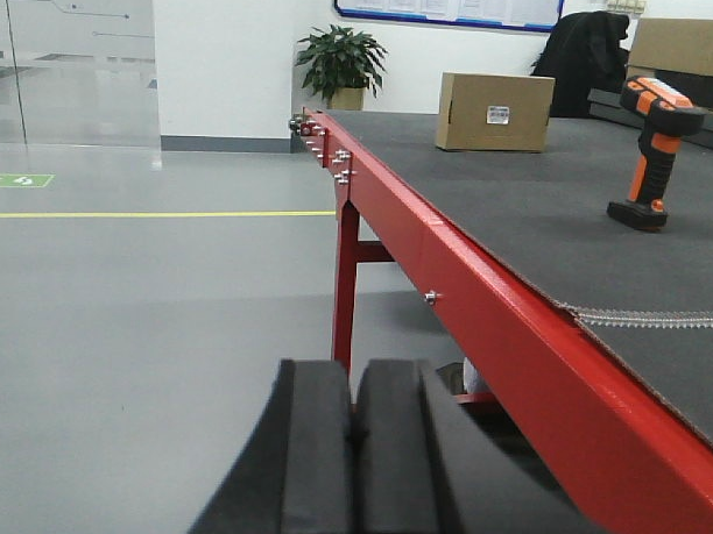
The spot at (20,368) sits 164.3 centimetres from the camera.
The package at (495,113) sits 100.0 centimetres from the camera.
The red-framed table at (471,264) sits 59.1 centimetres from the camera.
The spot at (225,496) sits 8.1 centimetres from the camera.
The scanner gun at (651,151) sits 71.1 centimetres from the camera.
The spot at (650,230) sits 73.5 centimetres from the camera.
